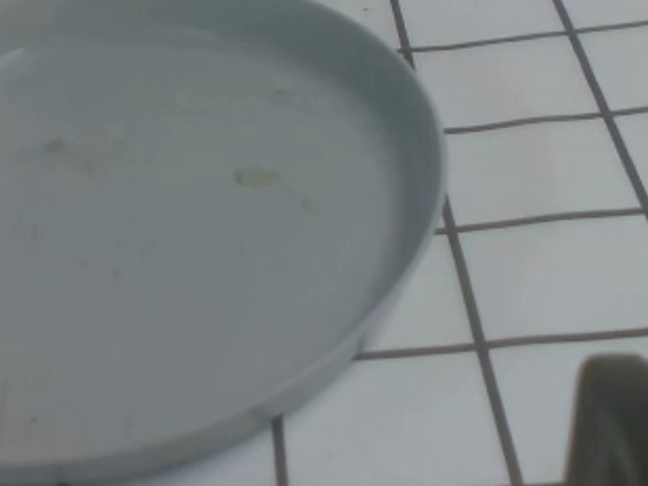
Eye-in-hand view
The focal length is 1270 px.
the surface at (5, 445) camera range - 30 centimeters
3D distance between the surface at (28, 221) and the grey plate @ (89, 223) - 2 centimeters
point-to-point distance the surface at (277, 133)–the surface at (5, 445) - 13 centimeters
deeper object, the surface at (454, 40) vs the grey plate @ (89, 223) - The surface at (454, 40)
